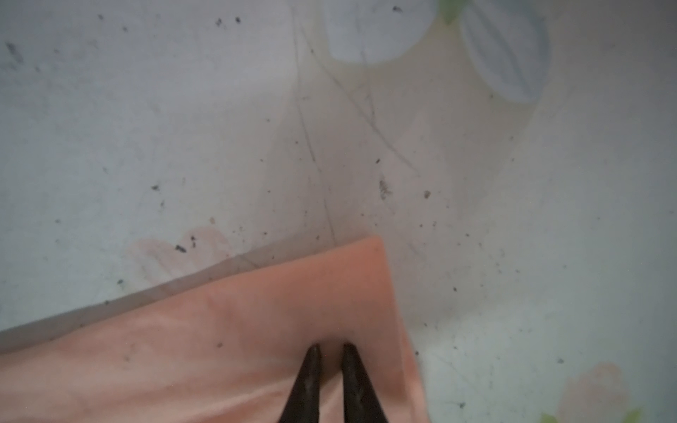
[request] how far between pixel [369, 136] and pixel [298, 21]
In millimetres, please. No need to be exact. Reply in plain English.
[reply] ~42mm
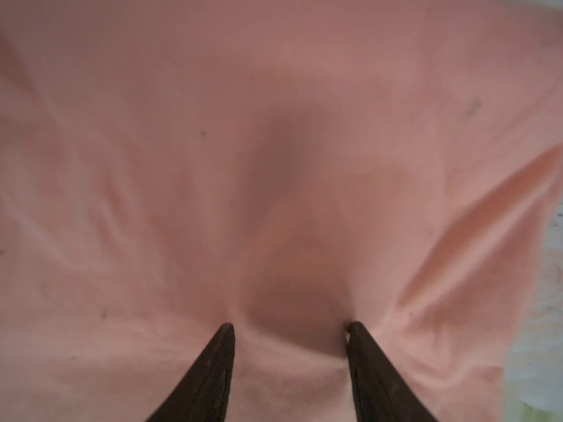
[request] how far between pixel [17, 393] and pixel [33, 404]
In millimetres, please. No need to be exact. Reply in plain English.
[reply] ~7mm
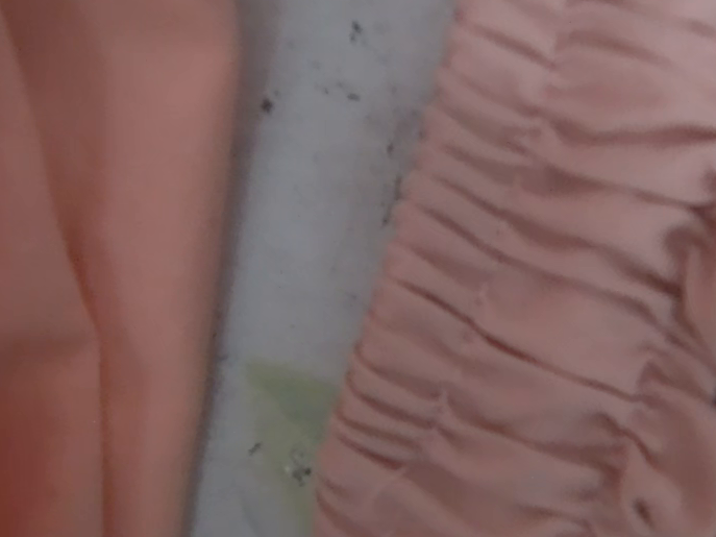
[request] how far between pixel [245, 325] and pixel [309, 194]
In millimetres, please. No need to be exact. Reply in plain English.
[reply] ~19mm
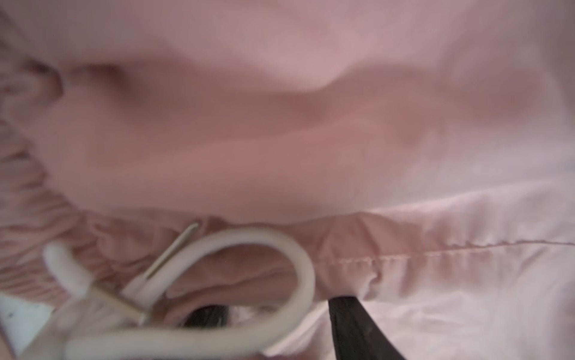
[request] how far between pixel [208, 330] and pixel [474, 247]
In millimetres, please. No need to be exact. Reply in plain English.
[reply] ~116mm
